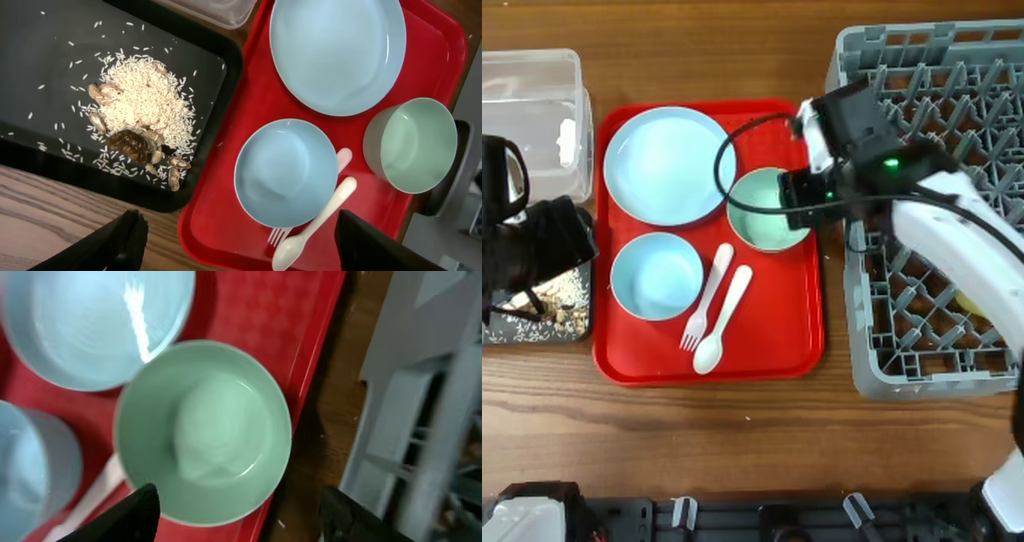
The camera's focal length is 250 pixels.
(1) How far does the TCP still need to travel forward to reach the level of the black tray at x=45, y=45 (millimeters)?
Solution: 183 millimeters
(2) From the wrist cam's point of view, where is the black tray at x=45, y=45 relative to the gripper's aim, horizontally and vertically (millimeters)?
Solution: Left 193 millimeters, up 48 millimeters
